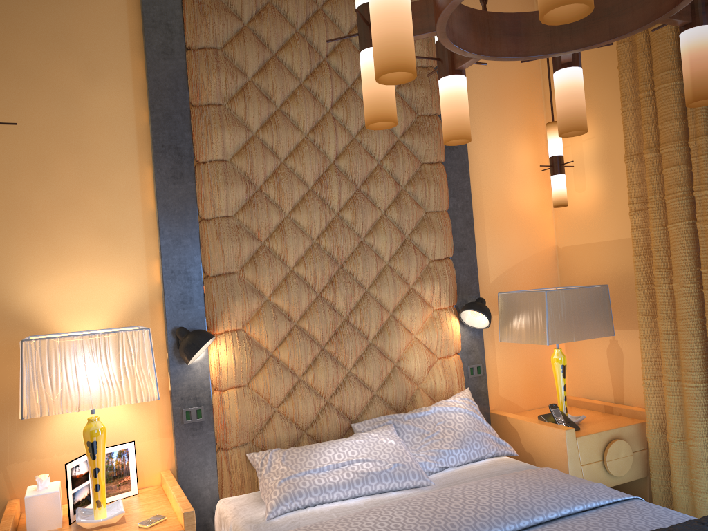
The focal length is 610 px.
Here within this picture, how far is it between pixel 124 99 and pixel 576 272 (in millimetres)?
2910

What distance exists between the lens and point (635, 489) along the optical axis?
3.54 metres

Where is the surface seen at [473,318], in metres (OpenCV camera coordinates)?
(0.73, 0.24, 3.75)

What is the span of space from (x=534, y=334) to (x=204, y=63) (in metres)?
2.28

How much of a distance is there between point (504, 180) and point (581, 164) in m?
0.49

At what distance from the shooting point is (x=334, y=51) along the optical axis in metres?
3.47

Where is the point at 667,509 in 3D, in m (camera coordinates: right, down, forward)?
(1.26, 0.93, 2.47)

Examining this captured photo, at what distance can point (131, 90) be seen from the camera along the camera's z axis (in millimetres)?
3075

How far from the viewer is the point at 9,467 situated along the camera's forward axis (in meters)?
2.78

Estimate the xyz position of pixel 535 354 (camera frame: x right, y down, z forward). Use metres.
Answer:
(1.20, 0.50, 4.06)

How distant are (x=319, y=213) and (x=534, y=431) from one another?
171 centimetres

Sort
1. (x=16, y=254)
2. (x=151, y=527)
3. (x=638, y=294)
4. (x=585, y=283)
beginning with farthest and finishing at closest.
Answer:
(x=585, y=283), (x=638, y=294), (x=16, y=254), (x=151, y=527)

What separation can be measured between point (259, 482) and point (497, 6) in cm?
331

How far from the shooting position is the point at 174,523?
249 cm

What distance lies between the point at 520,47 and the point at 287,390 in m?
2.12

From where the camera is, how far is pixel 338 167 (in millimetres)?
3459

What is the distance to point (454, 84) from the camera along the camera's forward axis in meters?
1.87

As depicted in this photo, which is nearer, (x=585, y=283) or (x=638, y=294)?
(x=638, y=294)

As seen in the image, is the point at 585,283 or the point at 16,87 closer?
the point at 16,87

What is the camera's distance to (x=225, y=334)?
3128 millimetres

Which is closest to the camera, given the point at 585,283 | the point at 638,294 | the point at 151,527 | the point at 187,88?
the point at 151,527

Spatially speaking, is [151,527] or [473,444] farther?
[473,444]

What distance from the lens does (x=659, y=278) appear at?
320 cm
